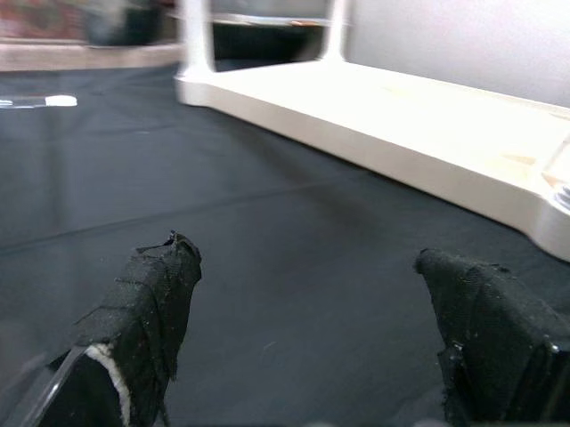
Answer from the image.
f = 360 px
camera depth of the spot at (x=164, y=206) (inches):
11
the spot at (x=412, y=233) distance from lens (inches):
10
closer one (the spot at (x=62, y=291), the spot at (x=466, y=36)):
spot at (x=62, y=291)
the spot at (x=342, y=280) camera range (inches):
8
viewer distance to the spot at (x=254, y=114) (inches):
18
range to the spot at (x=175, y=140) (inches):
15
